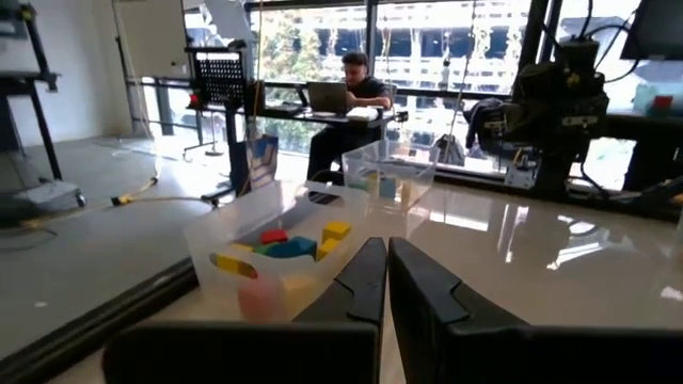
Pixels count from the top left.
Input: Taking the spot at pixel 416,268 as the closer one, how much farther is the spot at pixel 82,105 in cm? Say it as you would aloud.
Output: four hundred fifteen centimetres
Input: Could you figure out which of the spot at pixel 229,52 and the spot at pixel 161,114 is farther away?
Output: the spot at pixel 161,114
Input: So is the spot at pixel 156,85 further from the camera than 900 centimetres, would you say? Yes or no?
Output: no
